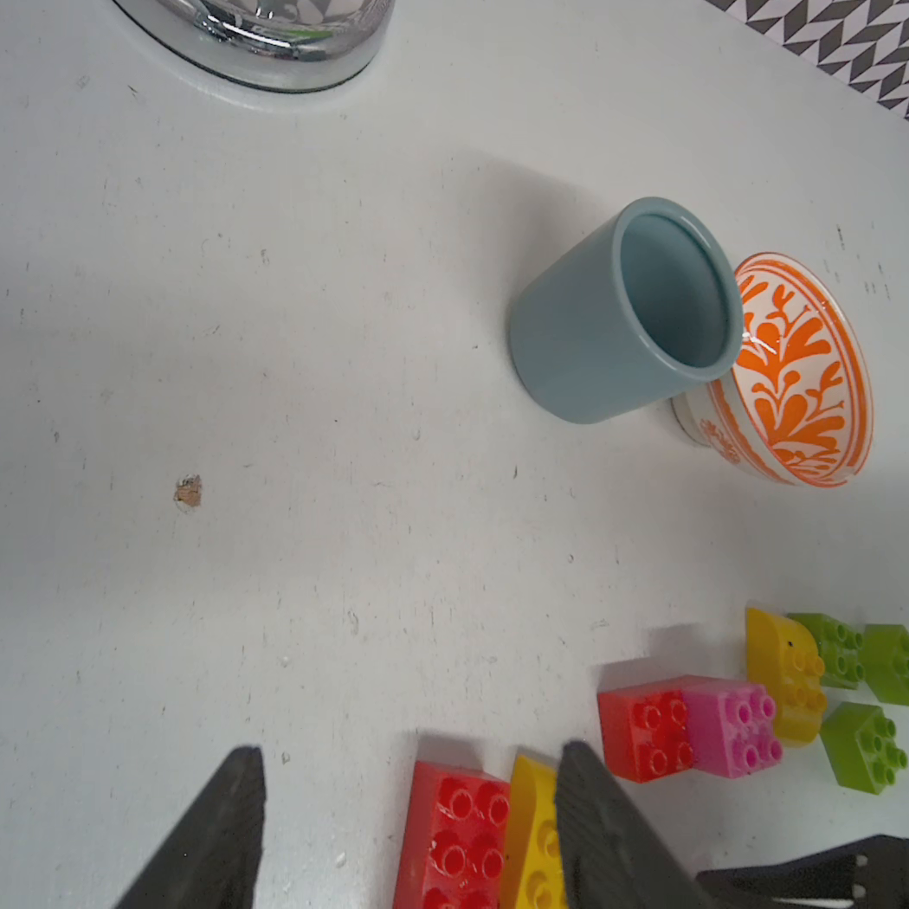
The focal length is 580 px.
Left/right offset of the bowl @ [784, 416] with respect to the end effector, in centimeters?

23.1 centimeters right

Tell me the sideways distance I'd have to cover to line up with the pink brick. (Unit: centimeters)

14.9 centimeters right

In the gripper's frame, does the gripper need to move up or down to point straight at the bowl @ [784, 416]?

down

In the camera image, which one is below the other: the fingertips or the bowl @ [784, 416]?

the fingertips

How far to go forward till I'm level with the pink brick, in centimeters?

11.1 centimeters

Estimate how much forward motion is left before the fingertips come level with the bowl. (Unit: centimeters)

24.2 centimeters

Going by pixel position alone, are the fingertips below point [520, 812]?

no

